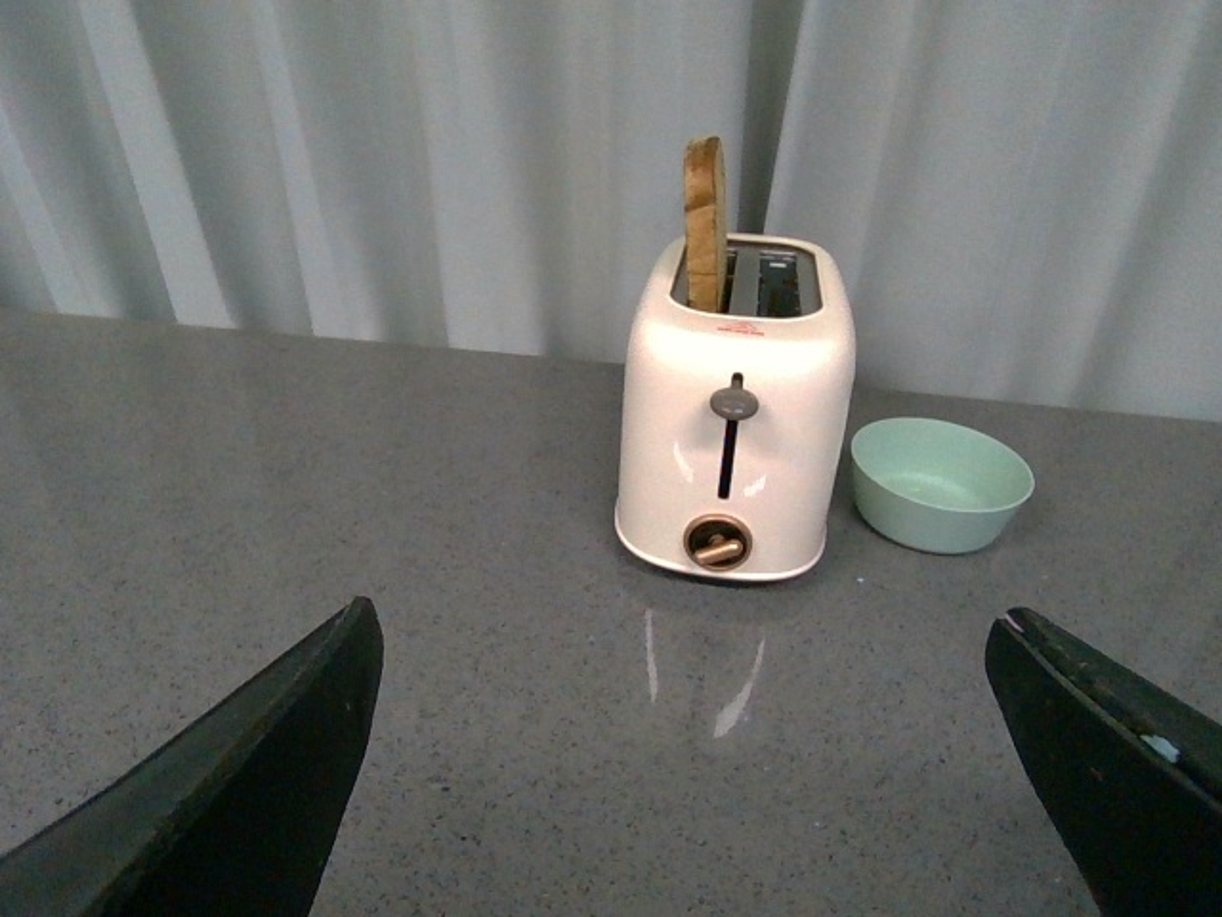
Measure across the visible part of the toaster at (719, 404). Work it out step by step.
Real span ≈ 11.8 cm
Edges: (625, 393), (843, 419)
Span in pixels = √((843 - 625)² + (419 - 393)²) = 220 px
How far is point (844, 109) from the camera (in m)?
0.59
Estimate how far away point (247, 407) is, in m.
0.67
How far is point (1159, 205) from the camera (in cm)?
60.1
